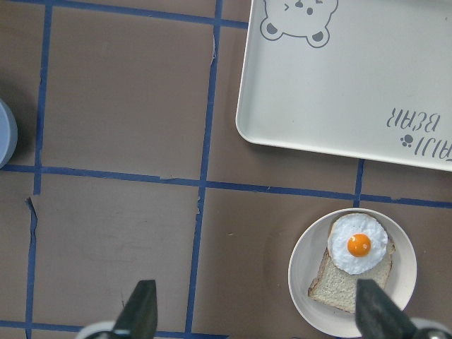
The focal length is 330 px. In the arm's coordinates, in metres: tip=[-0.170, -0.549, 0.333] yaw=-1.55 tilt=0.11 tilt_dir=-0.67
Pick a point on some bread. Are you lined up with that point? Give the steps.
Bread: at (333, 289)
Where the gripper would land: (222, 203)
Offset right in the picture ≈ 0.166 m
Offset up in the picture ≈ -0.133 m
Picture right, in the arm's axes = (cos(yaw), sin(yaw)) = (cos(-1.55), sin(-1.55)) = (0.021, -1.000)
Picture up, in the arm's axes = (-sin(yaw), cos(yaw)) = (1.000, 0.021)
Move = offset right · picture right + offset up · picture up = 0.166 · (0.021, -1.000) + (-0.133) · (1.000, 0.021) = (-0.130, -0.169) m
Target = tip + move = (-0.170, -0.549) + (-0.130, -0.169) = (-0.300, -0.718) m
Length of the move = √((-0.130)² + (-0.169)²) = 0.213 m
Lined up (within 0.02 m)? 0.213 ≥ 0.02, so no
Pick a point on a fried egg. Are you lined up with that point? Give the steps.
Fried egg: at (358, 238)
Where the gripper would land: (222, 203)
Offset right in the picture ≈ 0.198 m
Offset up in the picture ≈ -0.054 m
Picture right, in the arm's axes = (cos(yaw), sin(yaw)) = (cos(-1.55), sin(-1.55)) = (0.021, -1.000)
Picture up, in the arm's axes = (-sin(yaw), cos(yaw)) = (1.000, 0.021)
Move = offset right · picture right + offset up · picture up = 0.198 · (0.021, -1.000) + (-0.054) · (1.000, 0.021) = (-0.050, -0.199) m
Target = tip + move = (-0.170, -0.549) + (-0.050, -0.199) = (-0.220, -0.748) m
Length of the move = √((-0.050)² + (-0.199)²) = 0.205 m
Lined up (within 0.02 m)? 0.205 ≥ 0.02, so no
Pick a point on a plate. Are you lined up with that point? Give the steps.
Plate: at (335, 321)
Where the gripper would land: (222, 203)
Offset right in the picture ≈ 0.172 m
Offset up in the picture ≈ -0.190 m
Picture right, in the arm's axes = (cos(yaw), sin(yaw)) = (cos(-1.55), sin(-1.55)) = (0.021, -1.000)
Picture up, in the arm's axes = (-sin(yaw), cos(yaw)) = (1.000, 0.021)
Move = offset right · picture right + offset up · picture up = 0.172 · (0.021, -1.000) + (-0.190) · (1.000, 0.021) = (-0.186, -0.176) m
Target = tip + move = (-0.170, -0.549) + (-0.186, -0.176) = (-0.356, -0.725) m
Length of the move = √((-0.186)² + (-0.176)²) = 0.256 m
Lined up (within 0.02 m)? 0.256 ≥ 0.02, so no
